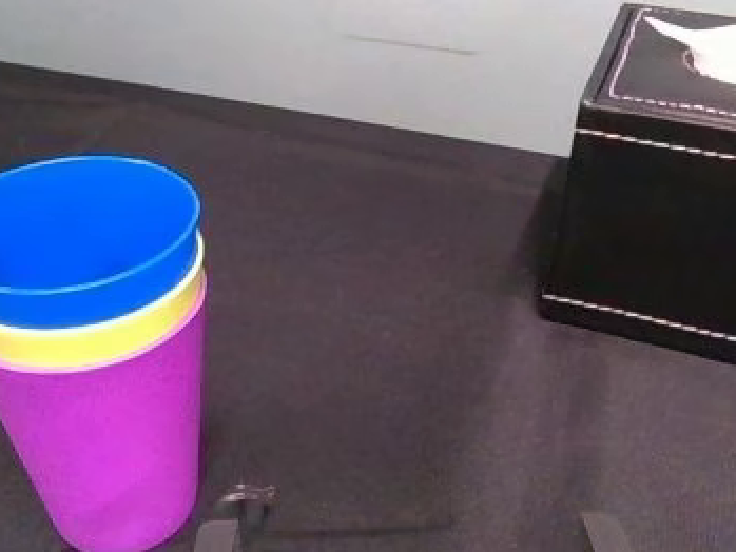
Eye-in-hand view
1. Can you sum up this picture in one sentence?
A nested stack of blue, yellow and purple cups stands on a dark cloth-like surface, with a black tissue box off to the right.
2. What distance separates the blue plastic cup located at (64, 234) from the camera (cm)?
approx. 22.6 cm
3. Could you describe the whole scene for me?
Three colorful cups are nested together at the left, on a dark surface that looks like fabric. A black stitched box with a white tissue poking out of the top sits at the upper right, and a pale gray wall or panel runs along the back. Tips of what look like dark gripper fingers show at the bottom edge.
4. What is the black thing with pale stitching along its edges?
A tissue box
5. camera to the purple tapered plastic cup located at (98, 435) distance pls
In cm, please.
approx. 20.4 cm
6. Of the yellow-green plastic cup located at (34, 336) and pixel (570, 41), which lies nearer to the camera?
the yellow-green plastic cup located at (34, 336)
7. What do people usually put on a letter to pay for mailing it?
A postage stamp
